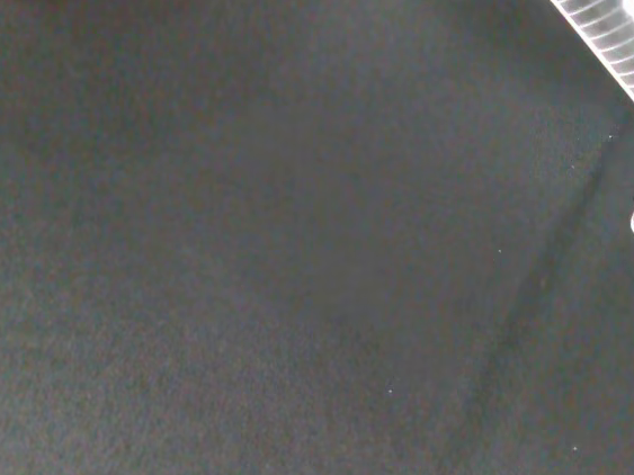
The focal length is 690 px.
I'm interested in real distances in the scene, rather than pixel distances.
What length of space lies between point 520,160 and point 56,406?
18.7cm

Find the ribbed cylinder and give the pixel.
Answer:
(616,33)

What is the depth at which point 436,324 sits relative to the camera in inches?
9.91

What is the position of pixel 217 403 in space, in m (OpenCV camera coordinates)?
(-0.034, 0.058, 0.240)

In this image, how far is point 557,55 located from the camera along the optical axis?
10.41 inches

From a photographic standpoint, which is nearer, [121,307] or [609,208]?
[121,307]

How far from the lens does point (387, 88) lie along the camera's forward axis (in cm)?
25.6

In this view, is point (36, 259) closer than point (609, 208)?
Yes

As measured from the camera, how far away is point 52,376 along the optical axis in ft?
0.770

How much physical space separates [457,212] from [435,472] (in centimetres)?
9.4

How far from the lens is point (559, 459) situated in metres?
0.254

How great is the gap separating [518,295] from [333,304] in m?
0.069

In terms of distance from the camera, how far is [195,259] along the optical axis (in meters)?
0.243

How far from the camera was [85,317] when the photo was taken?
9.33 inches

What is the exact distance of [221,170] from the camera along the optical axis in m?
0.246

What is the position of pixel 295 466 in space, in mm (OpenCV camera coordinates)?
(-7, 80, 242)

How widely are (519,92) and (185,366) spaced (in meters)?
0.160
